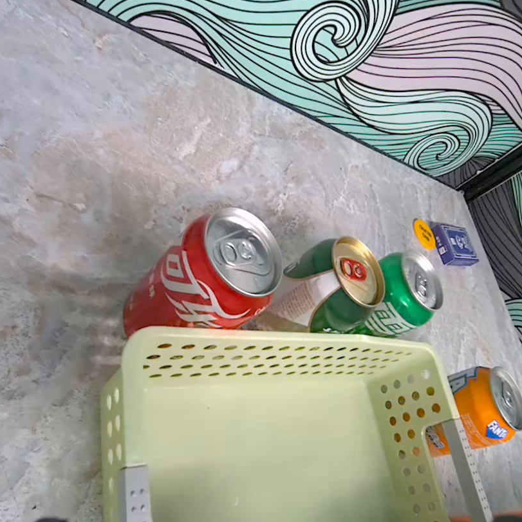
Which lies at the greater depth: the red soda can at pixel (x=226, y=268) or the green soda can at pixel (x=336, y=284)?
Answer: The green soda can.
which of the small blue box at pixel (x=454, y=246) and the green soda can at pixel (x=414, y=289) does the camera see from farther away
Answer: The small blue box.
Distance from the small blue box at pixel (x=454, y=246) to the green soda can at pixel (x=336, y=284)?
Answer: About 456 mm.
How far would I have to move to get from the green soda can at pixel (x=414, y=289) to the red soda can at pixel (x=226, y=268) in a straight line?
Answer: About 184 mm.
